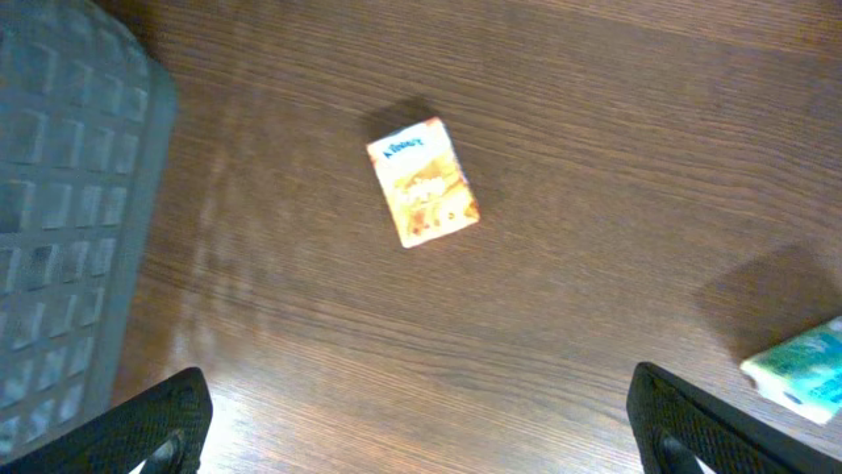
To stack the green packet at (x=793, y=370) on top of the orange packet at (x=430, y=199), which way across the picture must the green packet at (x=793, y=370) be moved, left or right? left
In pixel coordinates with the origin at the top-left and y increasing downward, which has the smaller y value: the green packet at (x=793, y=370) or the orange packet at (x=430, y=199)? the orange packet
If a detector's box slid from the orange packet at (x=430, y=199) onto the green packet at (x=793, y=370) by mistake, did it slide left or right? right
